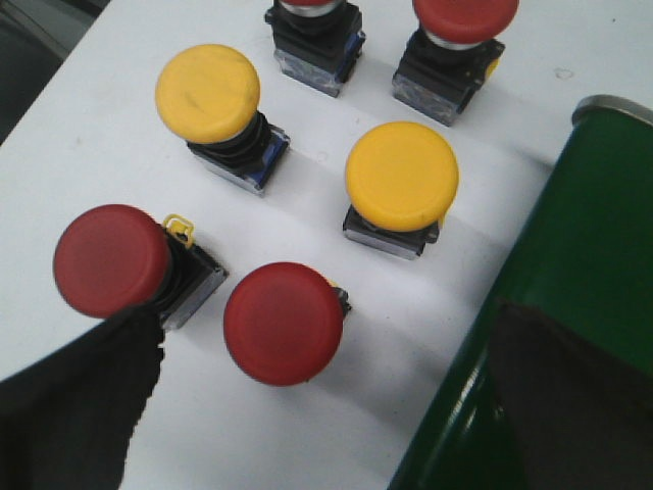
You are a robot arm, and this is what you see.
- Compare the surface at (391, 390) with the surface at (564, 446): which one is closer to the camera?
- the surface at (564, 446)
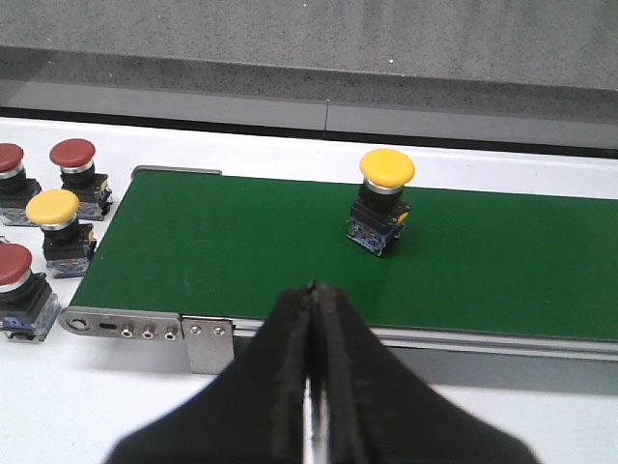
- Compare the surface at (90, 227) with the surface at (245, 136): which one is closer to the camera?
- the surface at (90, 227)
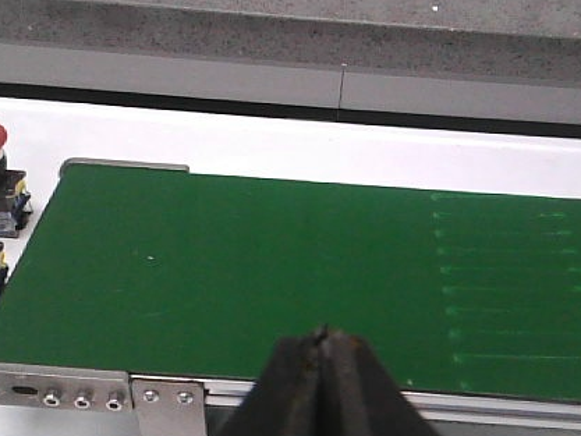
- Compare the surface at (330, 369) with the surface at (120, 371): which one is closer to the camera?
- the surface at (330, 369)
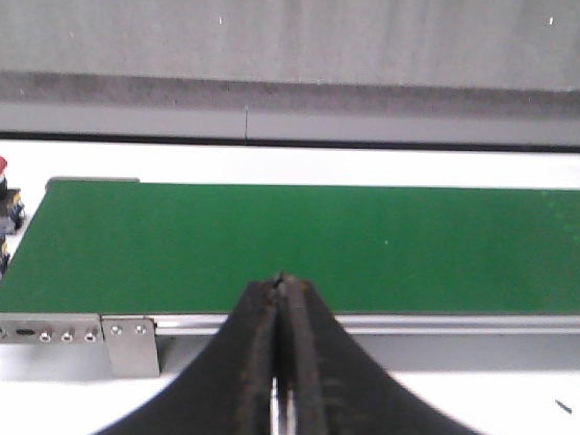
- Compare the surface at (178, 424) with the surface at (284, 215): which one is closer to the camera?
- the surface at (178, 424)
